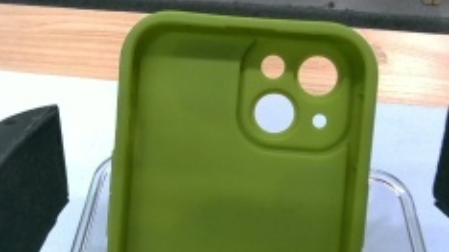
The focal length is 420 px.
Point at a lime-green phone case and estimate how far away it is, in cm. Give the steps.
Pixel: (236, 202)
Edge pixels: (113, 166), (368, 186)
Size in pixels = √((368 - 113)² + (186 - 166)²) = 256 px
Real size ≈ 7.7 cm
Depth = focal length × real size / size in pixels = 420 × 7.7 / 256 = 12.6 cm
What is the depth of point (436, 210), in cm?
20.4
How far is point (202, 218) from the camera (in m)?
0.13
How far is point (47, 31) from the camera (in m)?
0.33
